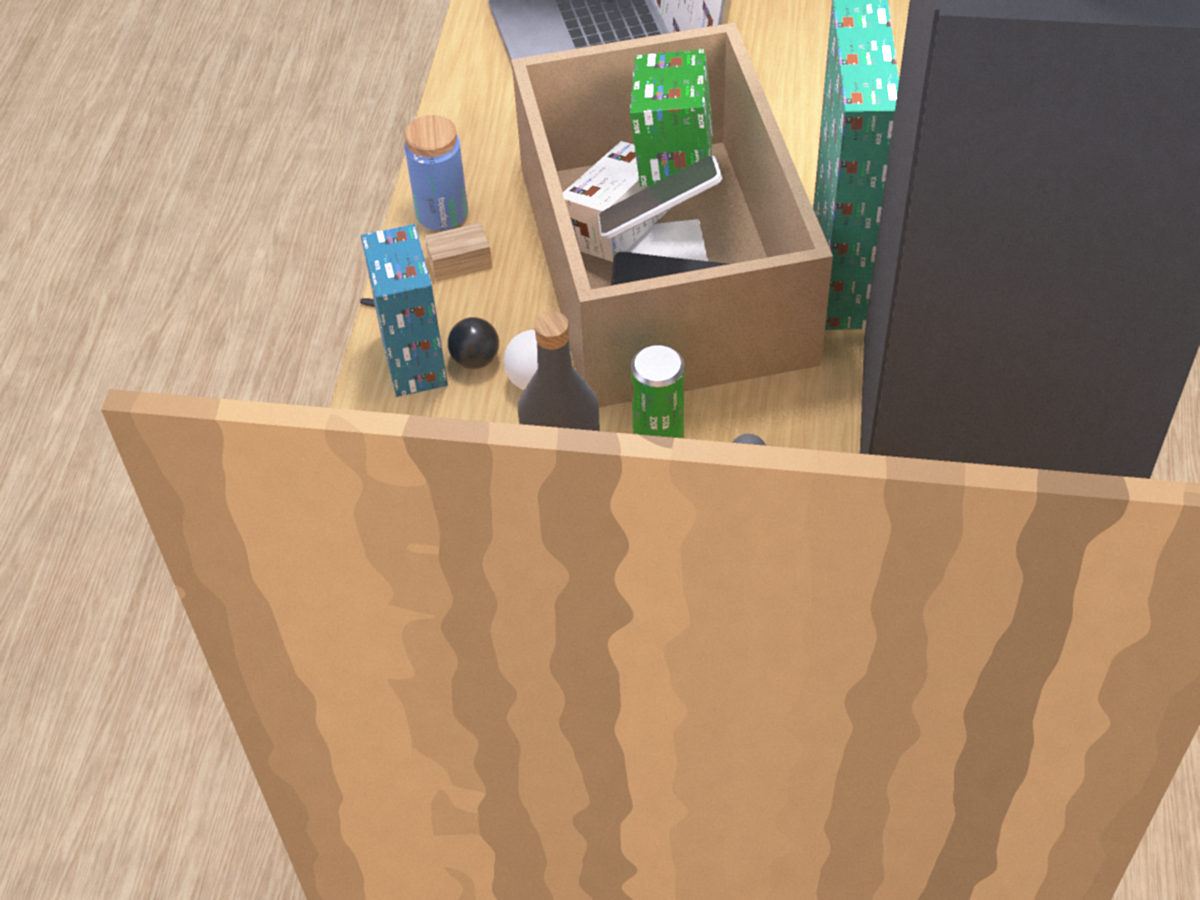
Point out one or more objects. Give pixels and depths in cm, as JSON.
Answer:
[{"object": "ball", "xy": [473, 343], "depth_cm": 182.6}, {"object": "phone", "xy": [659, 197], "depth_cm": 180.7}]

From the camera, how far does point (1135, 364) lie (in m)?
1.47

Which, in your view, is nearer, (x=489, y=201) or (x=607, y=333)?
(x=607, y=333)

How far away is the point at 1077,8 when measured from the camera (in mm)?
1204

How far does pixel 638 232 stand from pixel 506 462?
737 mm

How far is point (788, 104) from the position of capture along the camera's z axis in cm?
211.5

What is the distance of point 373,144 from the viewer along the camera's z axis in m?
3.19

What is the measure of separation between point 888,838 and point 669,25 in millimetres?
1070

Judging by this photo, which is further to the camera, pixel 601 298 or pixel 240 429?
pixel 601 298

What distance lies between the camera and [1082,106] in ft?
4.11

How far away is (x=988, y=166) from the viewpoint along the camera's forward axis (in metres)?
1.31

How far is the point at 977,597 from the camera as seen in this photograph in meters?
1.30

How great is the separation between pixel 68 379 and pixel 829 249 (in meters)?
1.60

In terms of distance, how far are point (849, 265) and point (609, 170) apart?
11.81 inches

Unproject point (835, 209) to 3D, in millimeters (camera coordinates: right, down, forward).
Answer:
(240, -245, 1740)

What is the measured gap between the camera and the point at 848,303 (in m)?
1.85

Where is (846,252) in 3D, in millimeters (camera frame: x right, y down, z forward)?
(258, -207, 1789)

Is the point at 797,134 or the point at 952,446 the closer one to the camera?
the point at 952,446
